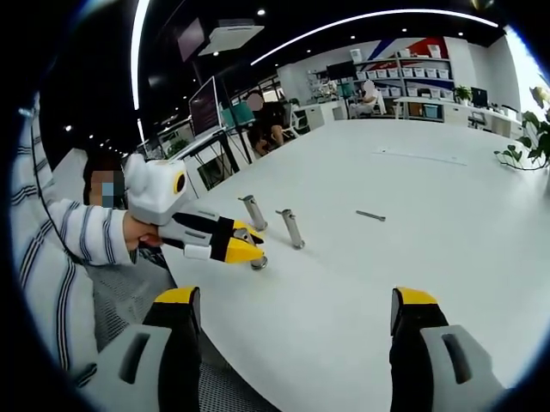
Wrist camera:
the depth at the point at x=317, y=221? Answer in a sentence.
From the viewpoint of this photo, the point at x=317, y=221 is 30.2 centimetres away.
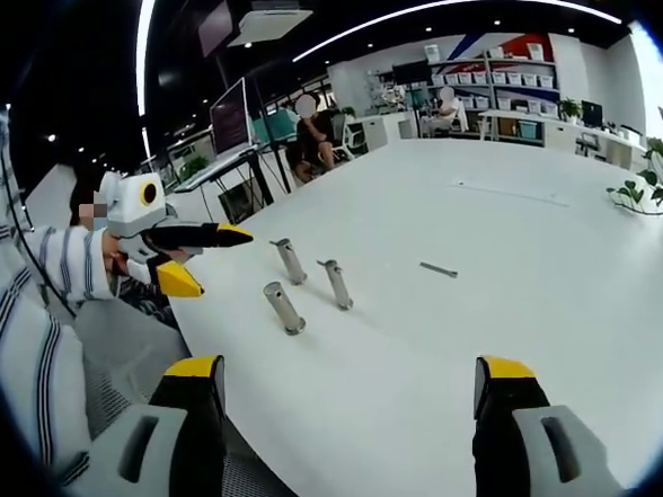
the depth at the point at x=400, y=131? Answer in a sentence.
From the viewpoint of this photo, the point at x=400, y=131 is 339.9 centimetres away.
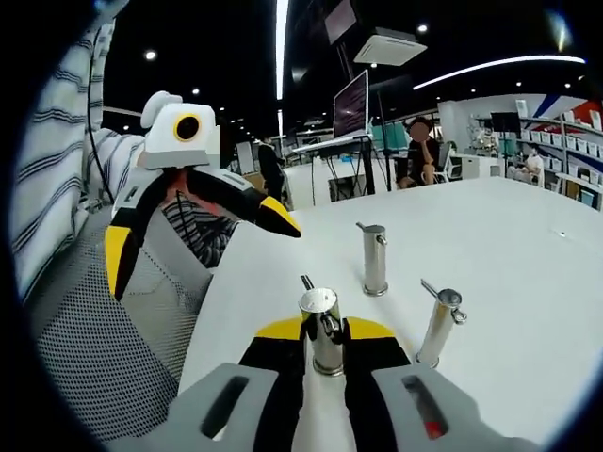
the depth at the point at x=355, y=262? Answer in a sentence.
From the viewpoint of this photo, the point at x=355, y=262 is 24.0 centimetres away.
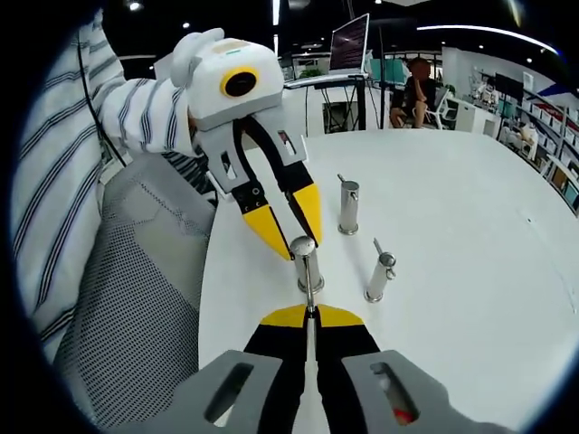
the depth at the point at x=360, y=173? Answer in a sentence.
From the viewpoint of this photo, the point at x=360, y=173 is 33.3 centimetres away.
